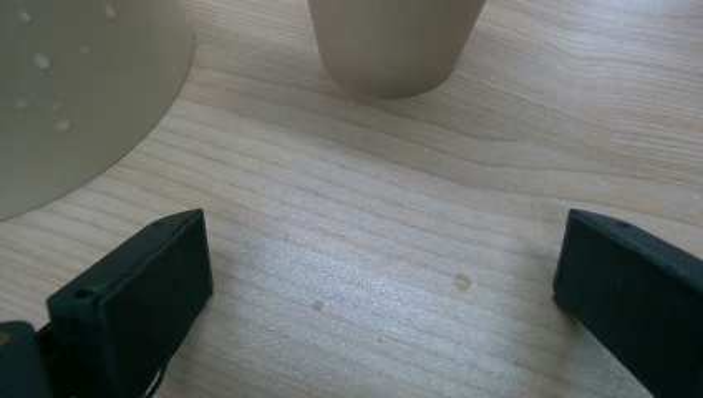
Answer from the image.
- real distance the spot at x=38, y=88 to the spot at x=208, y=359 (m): 0.076
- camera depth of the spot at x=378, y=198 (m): 0.108
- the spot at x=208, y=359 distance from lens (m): 0.089
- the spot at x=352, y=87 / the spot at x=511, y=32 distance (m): 0.070
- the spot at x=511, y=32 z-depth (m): 0.141
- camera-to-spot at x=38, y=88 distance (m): 0.083
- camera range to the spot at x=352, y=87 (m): 0.126
